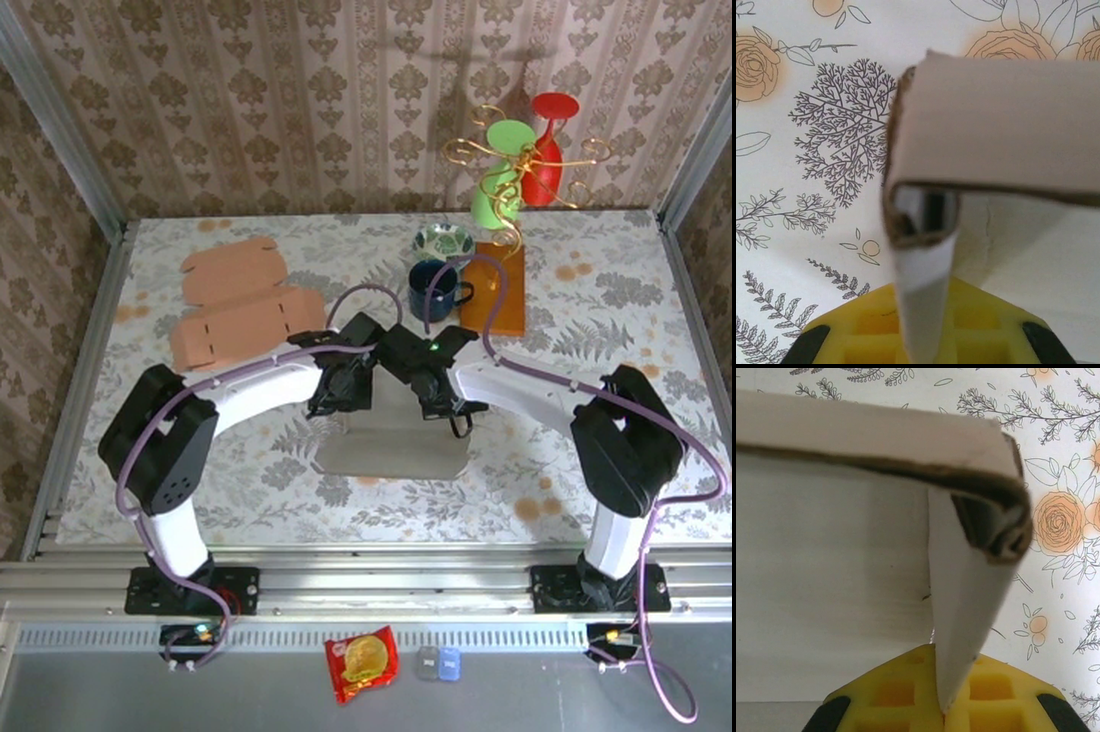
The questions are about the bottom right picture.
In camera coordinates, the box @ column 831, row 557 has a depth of 5.0 inches.
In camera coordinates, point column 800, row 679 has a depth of 5.7 inches.
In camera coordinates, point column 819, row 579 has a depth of 5.1 inches.
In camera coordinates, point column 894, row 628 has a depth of 5.5 inches.
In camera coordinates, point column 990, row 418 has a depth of 6.5 inches.
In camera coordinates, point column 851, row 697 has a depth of 2.6 inches.
